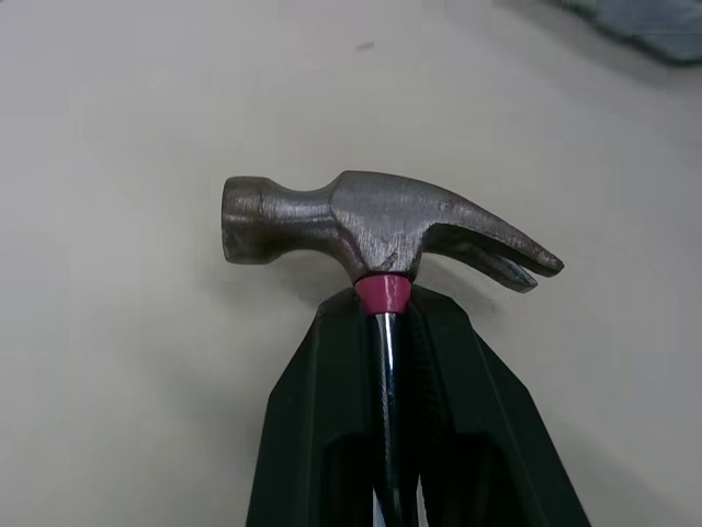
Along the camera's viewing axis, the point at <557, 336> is 0.098 m out.
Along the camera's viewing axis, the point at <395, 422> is 0.075 m out.
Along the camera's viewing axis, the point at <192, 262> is 0.111 m out.
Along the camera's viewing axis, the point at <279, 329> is 0.103 m out.
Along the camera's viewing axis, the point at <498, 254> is 0.097 m out.
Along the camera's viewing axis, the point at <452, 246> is 0.099 m out.
